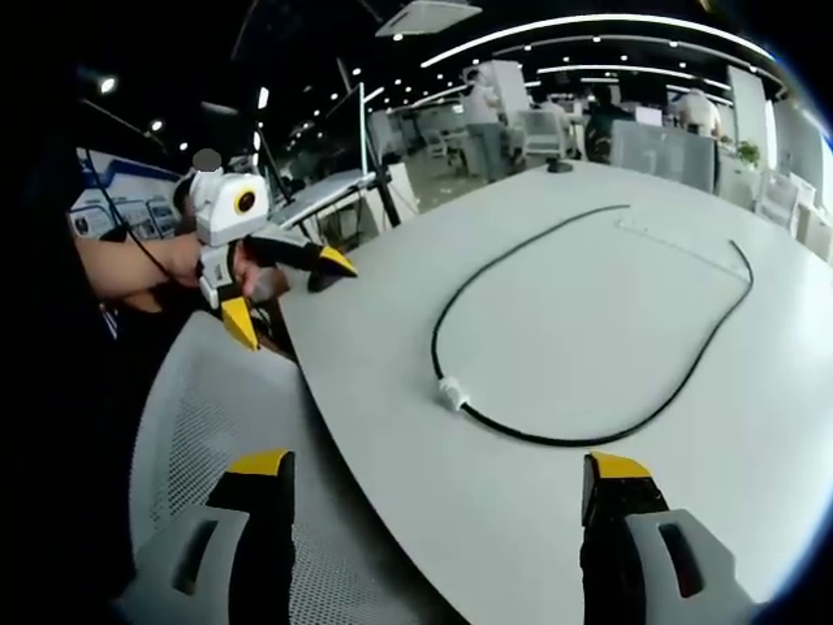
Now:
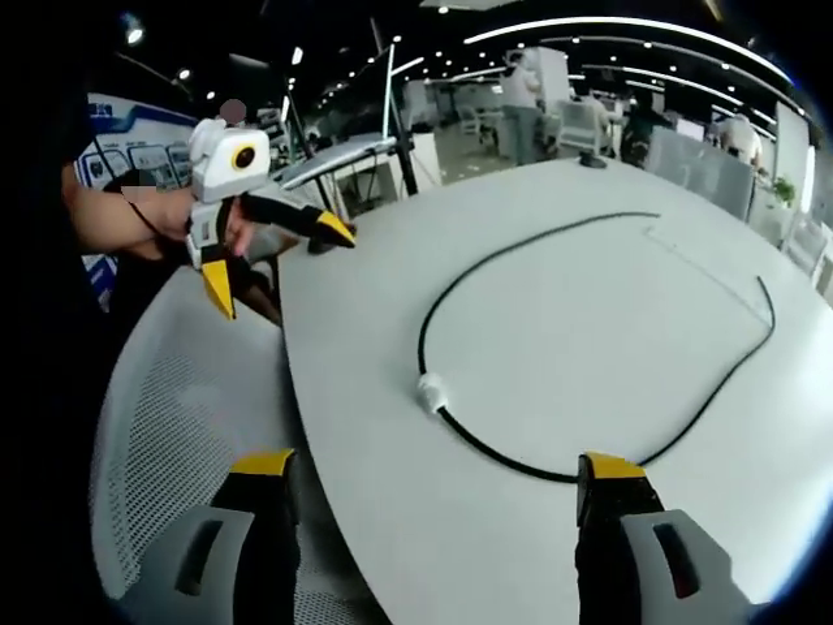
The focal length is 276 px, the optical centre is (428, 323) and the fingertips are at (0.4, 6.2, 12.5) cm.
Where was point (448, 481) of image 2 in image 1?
[480, 465]
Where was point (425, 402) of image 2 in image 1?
[448, 402]
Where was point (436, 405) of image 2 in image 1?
[459, 403]
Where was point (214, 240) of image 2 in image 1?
[227, 280]
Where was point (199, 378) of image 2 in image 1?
[227, 419]
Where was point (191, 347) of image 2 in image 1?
[216, 385]
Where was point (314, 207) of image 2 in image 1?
[314, 244]
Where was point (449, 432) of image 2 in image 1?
[474, 424]
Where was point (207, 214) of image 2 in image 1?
[217, 257]
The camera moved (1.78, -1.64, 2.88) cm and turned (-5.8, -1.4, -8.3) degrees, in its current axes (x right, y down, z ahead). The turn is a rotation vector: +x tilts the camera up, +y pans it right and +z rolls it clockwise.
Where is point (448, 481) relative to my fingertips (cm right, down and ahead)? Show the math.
In image 1: (480, 465)
Lens distortion: large, but it has little effect on this depth
With the camera's turn undone = (480, 465) rotated by (5.8, 1.4, 8.3) degrees = (466, 438)
Disparity in y = 438 - 481 = -43 px
Pixels from centre = 438 - 323 = 115 px
Depth = (focal length × move down - pixels from centre × move ahead) / disparity = (276 × (-1.64) - 115 × 2.88) / (-43) = (-452.64 - 331.2) / (-43) = -783.84 / (-43) = 18.2 cm
Right of the camera ≈ 1.5 cm
Down from the camera ≈ 11.7 cm
Offset = (right, down, depth) - fingertips = (1.5, 11.7, 18.2) - (0.4, 6.2, 12.5) = (1.1, 5.5, 5.7) cm
Would the fingertips close on that exact spot? no
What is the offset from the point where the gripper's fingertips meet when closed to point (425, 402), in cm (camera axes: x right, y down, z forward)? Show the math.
In image 1: (448, 402)
Lens distortion: small
With the camera's turn undone = (448, 402) rotated by (5.8, 1.4, 8.3) degrees = (445, 375)
Disparity in y = 375 - 402 = -27 px
Pixels from centre = 375 - 323 = 52 px
Depth = (focal length × move down - pixels from centre × move ahead) / disparity = (276 × (-1.64) - 52 × 2.88) / (-27) = (-452.64 - 149.76) / (-27) = -602.4 / (-27) = 22.3 cm
Right of the camera = (x - centre x) × depth / focal length = (425 - 428) × 22.3 / 276 = -0.2 cm
Down from the camera = (y - centre y) × depth / focal length = (402 - 323) × 22.3 / 276 = 6.4 cm
Offset = (right, down, depth) - fingertips = (-0.2, 6.4, 22.3) - (0.4, 6.2, 12.5) = (-0.6, 0.2, 9.8) cm
Would the fingertips close on that exact spot? no
